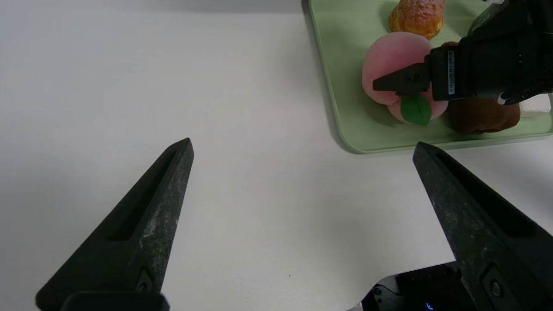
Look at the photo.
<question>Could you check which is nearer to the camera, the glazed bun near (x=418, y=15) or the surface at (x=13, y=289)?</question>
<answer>The nearer one is the surface at (x=13, y=289).</answer>
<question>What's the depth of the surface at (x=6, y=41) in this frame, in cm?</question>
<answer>I'd estimate 33 centimetres.</answer>
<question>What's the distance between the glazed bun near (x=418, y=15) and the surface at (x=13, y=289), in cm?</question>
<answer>Approximately 55 centimetres.</answer>
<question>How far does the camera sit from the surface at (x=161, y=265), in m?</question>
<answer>The depth is 0.09 metres.</answer>
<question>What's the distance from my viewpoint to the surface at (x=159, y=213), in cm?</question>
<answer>Roughly 9 centimetres from the viewpoint.</answer>
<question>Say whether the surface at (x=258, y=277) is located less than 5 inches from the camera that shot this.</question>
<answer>No.</answer>
